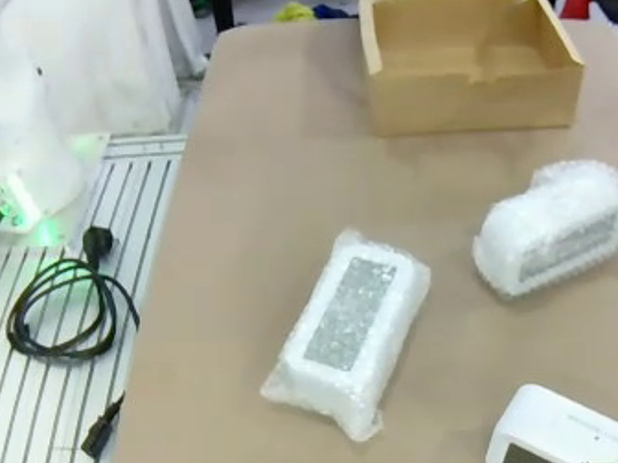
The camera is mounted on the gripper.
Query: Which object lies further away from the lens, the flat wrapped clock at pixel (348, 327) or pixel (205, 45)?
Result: Pixel (205, 45)
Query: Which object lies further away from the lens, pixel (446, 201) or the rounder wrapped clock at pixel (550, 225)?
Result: Pixel (446, 201)
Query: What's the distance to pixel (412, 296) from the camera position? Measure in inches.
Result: About 21.9 inches
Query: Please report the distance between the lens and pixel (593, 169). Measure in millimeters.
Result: About 581 millimeters
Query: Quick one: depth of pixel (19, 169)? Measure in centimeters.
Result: About 85.9 centimeters
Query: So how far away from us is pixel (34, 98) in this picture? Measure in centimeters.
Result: About 82.1 centimeters
